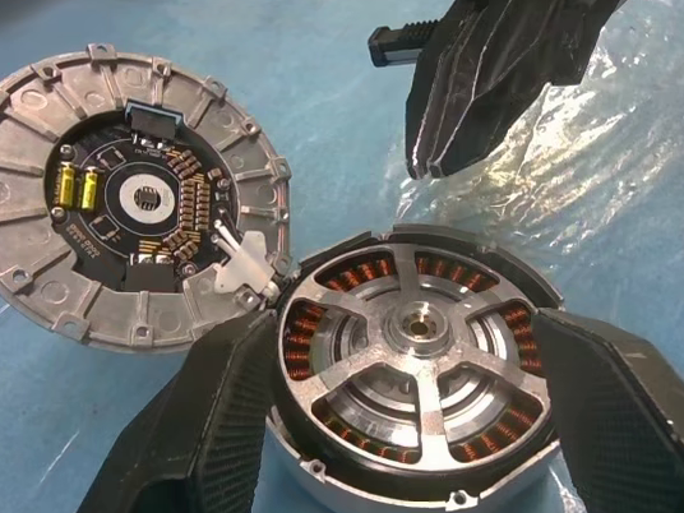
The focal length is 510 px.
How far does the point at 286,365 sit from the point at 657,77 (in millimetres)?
317

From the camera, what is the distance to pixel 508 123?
0.140 m

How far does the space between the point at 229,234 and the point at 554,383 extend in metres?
0.106

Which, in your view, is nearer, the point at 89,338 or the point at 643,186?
the point at 89,338

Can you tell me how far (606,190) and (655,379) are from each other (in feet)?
0.651

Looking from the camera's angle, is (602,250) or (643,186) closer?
(602,250)

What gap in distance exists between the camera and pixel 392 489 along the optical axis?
0.118 meters

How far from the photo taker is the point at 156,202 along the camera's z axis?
15.3cm

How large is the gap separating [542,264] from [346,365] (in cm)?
11.4

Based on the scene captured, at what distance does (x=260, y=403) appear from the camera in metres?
0.090

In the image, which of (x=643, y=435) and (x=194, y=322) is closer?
(x=643, y=435)

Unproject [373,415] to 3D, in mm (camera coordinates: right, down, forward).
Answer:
(8, 42, 130)

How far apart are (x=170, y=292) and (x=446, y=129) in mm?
88

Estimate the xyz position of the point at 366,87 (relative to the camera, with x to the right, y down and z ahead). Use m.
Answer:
(0.016, -0.107, 0.324)

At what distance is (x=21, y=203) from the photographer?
0.129 m

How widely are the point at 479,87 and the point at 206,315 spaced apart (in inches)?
3.83

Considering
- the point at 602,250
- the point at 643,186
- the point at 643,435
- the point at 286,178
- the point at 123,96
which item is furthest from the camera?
the point at 643,186

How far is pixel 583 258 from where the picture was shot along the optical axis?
0.213 m

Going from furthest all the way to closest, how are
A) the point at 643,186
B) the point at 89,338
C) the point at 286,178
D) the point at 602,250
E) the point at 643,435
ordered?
the point at 643,186, the point at 602,250, the point at 286,178, the point at 89,338, the point at 643,435

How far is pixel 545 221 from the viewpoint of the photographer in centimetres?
23.0

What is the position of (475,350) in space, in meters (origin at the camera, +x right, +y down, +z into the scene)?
(0.038, 0.027, 0.141)

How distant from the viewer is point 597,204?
0.237 meters

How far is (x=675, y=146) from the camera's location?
0.880ft
